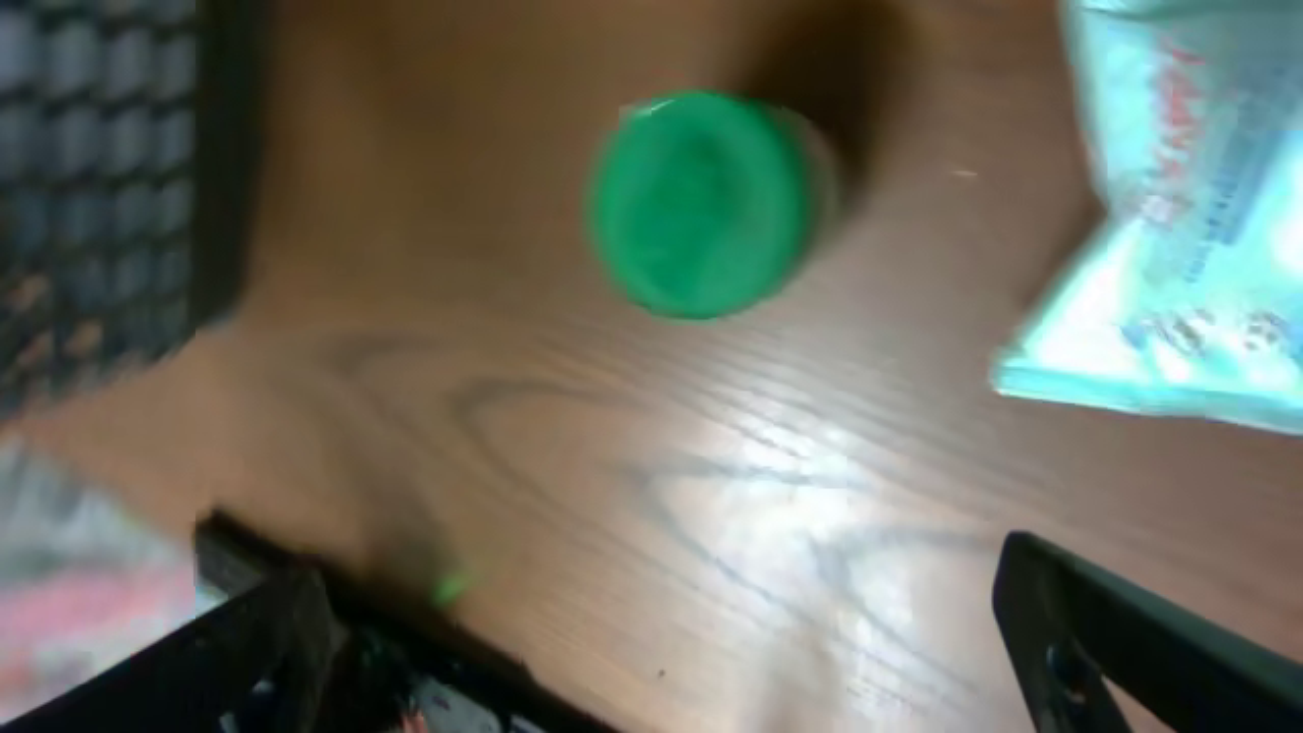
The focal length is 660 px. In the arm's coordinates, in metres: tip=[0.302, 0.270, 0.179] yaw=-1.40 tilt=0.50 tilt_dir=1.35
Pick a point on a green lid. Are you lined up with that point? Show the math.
Green lid: at (699, 204)
Where the gripper would land: (862, 350)
Gap right in the image ~ -0.034 m
Gap up in the image ~ 0.056 m
Image right, in the arm's axes = (cos(yaw), sin(yaw)) = (cos(-1.40), sin(-1.40)) = (0.170, -0.985)
Image up, in the arm's axes = (-sin(yaw), cos(yaw)) = (0.985, 0.170)
Move = gap right * image right + gap up * image up = -0.034 * (0.170, -0.985) + 0.056 * (0.985, 0.170) = (0.049, 0.043) m
Goal = tip + move = (0.302, 0.270) + (0.049, 0.043) = (0.351, 0.313) m
Length of the move = sqrt(0.049**2 + 0.043**2) = 0.065 m
Lined up (within 0.02 m)? 0.065 >= 0.02, so no
